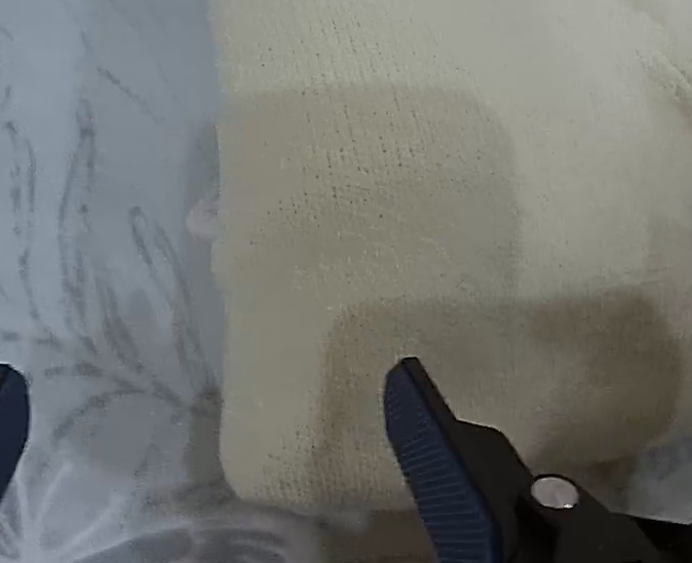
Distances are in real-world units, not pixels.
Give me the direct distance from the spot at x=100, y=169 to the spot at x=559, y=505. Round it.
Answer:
about 20 cm
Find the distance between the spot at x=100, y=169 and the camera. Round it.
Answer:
about 22 cm
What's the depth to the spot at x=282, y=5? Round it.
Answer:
about 17 cm
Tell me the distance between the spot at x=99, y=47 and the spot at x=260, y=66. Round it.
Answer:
about 11 cm
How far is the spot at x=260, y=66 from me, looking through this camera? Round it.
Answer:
about 17 cm
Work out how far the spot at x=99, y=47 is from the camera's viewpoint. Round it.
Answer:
about 24 cm
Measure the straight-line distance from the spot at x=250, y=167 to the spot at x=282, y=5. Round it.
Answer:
about 5 cm
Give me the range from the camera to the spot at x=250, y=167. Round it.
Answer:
about 16 cm
